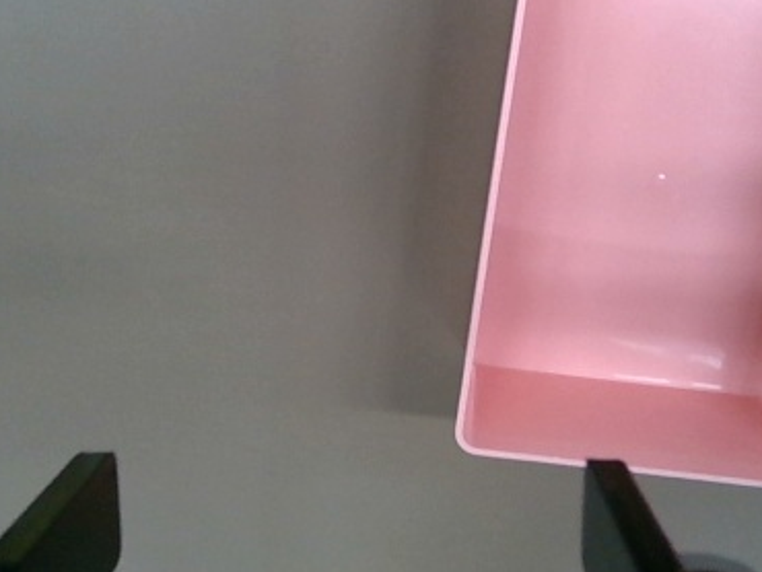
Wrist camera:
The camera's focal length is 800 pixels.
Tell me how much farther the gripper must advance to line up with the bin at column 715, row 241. Still 38.6 cm.
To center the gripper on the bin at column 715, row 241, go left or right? Right.
